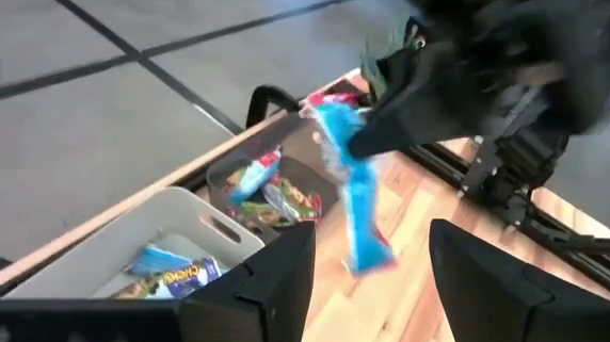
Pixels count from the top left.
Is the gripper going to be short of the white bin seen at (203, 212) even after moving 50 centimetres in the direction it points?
no
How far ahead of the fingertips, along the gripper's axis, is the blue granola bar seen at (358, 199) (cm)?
8.5 centimetres
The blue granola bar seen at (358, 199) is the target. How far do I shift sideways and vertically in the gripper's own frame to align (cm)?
left: 0.2 centimetres / down: 2.4 centimetres
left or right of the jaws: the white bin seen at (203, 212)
left
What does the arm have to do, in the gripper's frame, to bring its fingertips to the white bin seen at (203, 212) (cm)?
left: 16.4 centimetres / down: 10.9 centimetres / forward: 24.2 centimetres
